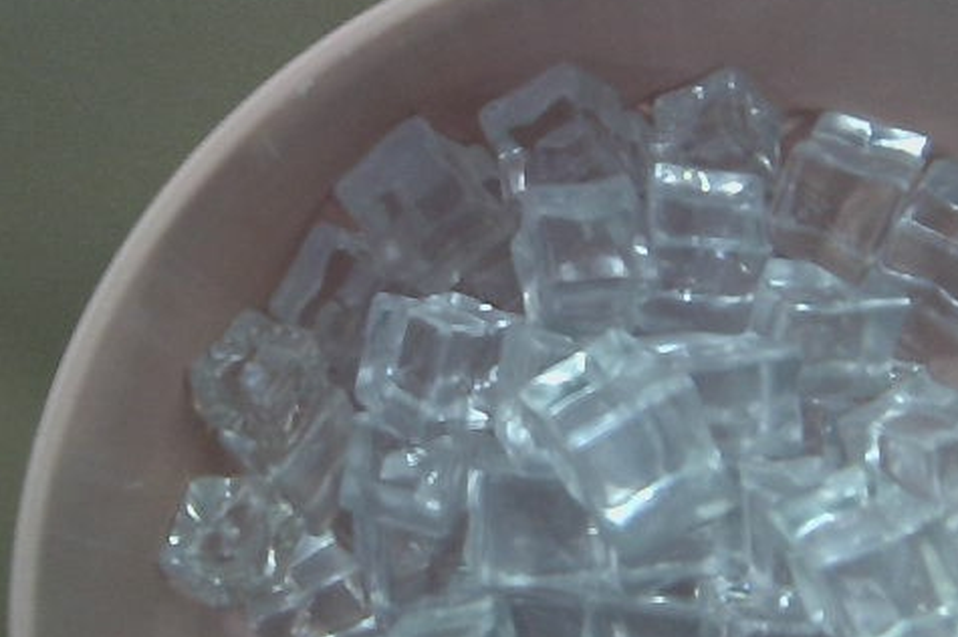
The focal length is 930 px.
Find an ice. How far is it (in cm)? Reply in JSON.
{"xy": [850, 176], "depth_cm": 17.3}
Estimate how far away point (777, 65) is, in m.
0.169
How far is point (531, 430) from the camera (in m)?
0.150
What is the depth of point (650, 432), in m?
0.138
